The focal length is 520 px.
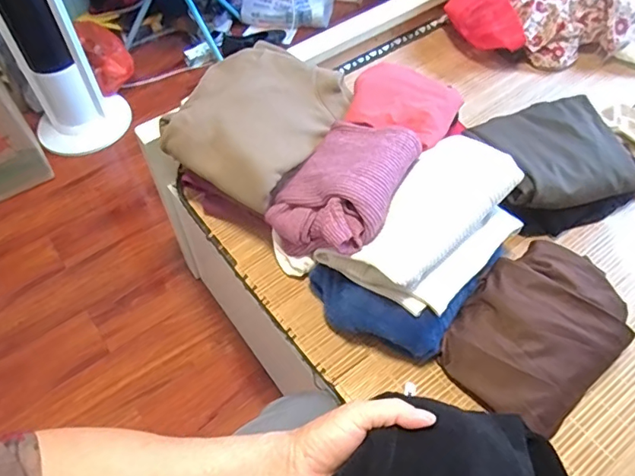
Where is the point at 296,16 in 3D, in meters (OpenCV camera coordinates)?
(-0.075, -0.791, 1.838)

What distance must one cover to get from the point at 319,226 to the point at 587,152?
1.475 feet

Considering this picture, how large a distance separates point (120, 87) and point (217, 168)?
110.5 centimetres

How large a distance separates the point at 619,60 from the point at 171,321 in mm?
1142

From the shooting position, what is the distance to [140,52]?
6.027 ft

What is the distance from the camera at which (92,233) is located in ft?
4.592

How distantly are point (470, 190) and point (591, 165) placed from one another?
245 mm

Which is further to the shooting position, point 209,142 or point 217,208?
point 217,208

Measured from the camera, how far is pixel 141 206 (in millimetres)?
1432

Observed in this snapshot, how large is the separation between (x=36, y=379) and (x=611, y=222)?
121.5 cm

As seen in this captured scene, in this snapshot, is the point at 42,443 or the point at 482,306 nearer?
the point at 42,443

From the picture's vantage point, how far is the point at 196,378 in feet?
3.781

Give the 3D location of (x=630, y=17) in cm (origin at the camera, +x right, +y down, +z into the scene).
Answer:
(63.0, -44.5, 106.9)

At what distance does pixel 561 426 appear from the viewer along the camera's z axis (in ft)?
2.233

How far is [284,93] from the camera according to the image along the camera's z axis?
0.842 meters

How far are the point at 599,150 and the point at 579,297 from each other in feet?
0.876

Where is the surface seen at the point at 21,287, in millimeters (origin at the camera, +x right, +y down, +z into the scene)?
(-771, 128, 1307)

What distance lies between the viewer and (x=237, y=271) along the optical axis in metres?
0.824

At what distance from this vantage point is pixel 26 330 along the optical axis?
1.236 metres

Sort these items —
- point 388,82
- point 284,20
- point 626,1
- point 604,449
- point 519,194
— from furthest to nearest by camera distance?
point 284,20 → point 626,1 → point 388,82 → point 519,194 → point 604,449

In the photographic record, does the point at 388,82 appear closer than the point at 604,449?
No

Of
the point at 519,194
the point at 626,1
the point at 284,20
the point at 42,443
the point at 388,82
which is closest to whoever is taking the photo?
the point at 42,443

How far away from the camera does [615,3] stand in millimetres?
1061
